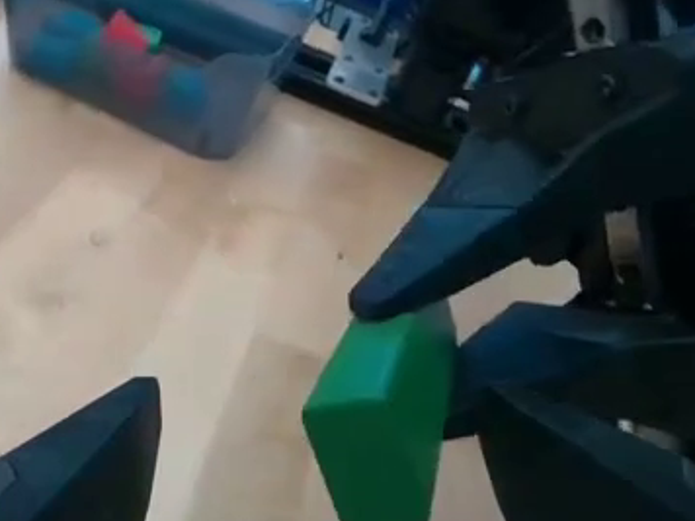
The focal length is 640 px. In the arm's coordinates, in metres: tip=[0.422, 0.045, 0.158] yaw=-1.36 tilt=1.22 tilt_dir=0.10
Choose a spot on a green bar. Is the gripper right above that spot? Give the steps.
Green bar: at (379, 424)
Going straight down, the gripper lands at: (319, 417)
Error right in the image ≈ 0.007 m
Error up in the image ≈ -0.007 m
Image right, in the arm's axes = (cos(yaw), sin(yaw)) = (cos(-1.36), sin(-1.36)) = (0.209, -0.978)
Image up, in the arm's axes = (-sin(yaw), cos(yaw)) = (0.978, 0.209)
Move = error right * image right + error up * image up = 0.007 * (0.209, -0.978) + (-0.007) * (0.978, 0.209) = (-0.005, -0.008) m
New position = tip + move = (0.422, 0.045) + (-0.005, -0.008) = (0.417, 0.037) m
Distance to move = sqrt((-0.005)^2 + (-0.008)^2) = 0.009 m
Lined up (within 0.02 m)? 0.009 < 0.02, so yes
